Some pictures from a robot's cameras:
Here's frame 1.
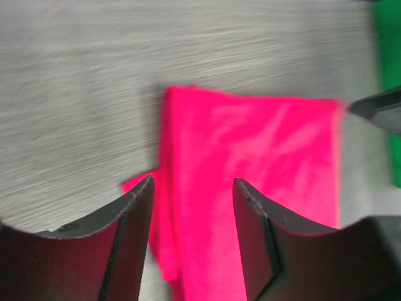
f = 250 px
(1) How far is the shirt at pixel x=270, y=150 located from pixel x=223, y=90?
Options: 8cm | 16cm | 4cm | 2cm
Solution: 8cm
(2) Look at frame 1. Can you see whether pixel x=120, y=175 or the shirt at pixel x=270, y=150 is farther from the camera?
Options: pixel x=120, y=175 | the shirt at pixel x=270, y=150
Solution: the shirt at pixel x=270, y=150
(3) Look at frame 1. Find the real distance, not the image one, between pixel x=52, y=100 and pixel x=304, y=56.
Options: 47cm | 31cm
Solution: 31cm
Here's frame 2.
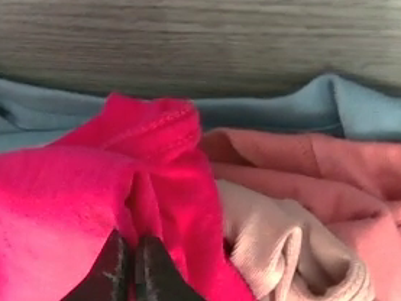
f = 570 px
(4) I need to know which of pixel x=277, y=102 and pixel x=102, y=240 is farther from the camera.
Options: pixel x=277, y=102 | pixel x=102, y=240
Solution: pixel x=277, y=102
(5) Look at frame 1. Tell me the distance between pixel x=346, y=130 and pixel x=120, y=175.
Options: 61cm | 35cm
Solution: 35cm
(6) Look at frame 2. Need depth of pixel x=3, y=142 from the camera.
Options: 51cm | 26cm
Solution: 26cm
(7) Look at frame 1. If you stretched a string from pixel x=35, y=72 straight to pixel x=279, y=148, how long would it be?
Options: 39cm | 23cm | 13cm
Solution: 23cm
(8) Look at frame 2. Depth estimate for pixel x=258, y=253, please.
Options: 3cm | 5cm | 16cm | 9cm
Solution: 16cm
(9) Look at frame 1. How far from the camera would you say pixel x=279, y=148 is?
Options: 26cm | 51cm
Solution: 26cm
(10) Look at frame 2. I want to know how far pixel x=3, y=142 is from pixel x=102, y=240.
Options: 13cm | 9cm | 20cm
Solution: 13cm
